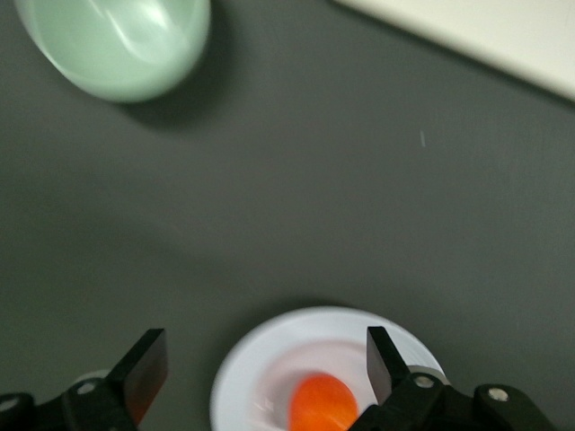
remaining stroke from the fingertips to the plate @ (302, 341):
15.1cm.
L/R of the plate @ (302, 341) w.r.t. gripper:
Right.
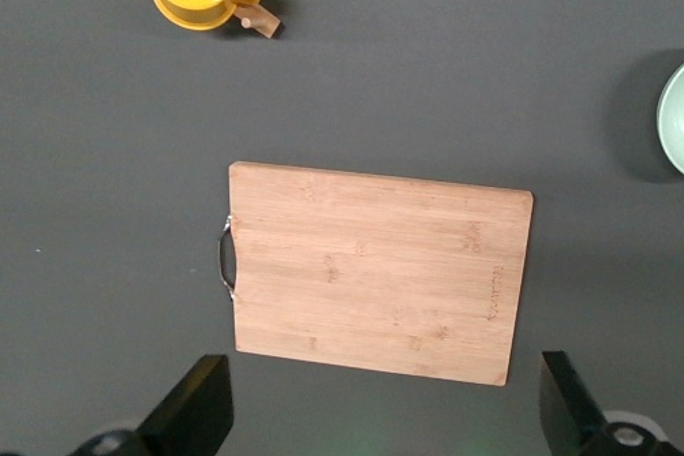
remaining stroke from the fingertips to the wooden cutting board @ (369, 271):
43.0cm.
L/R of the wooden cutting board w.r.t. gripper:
Left.
